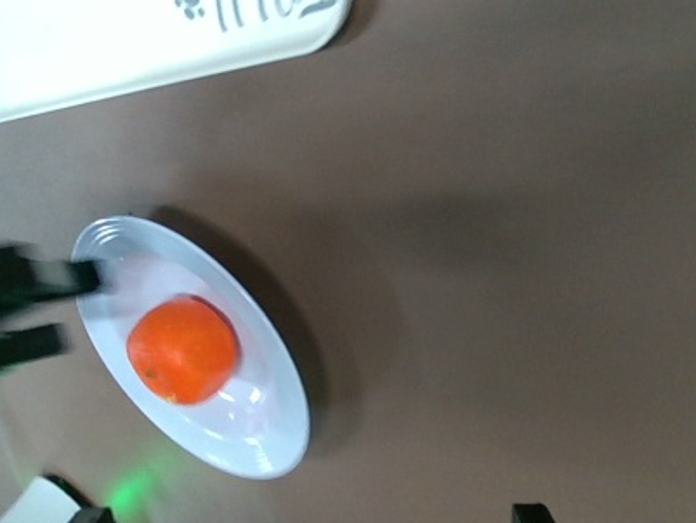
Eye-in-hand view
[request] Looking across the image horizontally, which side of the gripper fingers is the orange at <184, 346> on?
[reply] left
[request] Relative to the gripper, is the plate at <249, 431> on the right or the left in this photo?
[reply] left
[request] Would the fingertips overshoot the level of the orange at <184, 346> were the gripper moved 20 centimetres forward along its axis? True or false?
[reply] False.
